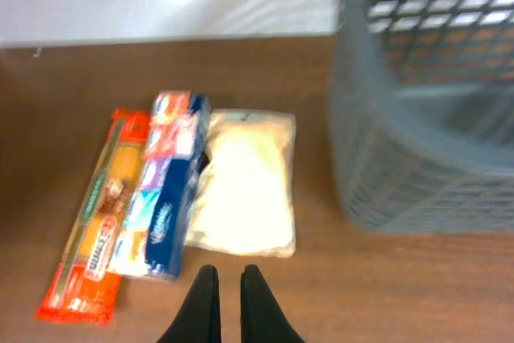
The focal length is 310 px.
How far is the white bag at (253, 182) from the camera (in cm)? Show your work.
Actual size: about 13.0 cm
Endpoints: (200, 178), (289, 185)
Size in the image = sqrt((289 - 200)^2 + (185 - 178)^2) = 89 px
Distance from the camera = focal length * actual size / size in the image = 310 * 13.0 / 89 = 45.3 cm
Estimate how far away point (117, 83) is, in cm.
57.4
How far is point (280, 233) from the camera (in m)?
0.41
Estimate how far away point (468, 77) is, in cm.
45.6
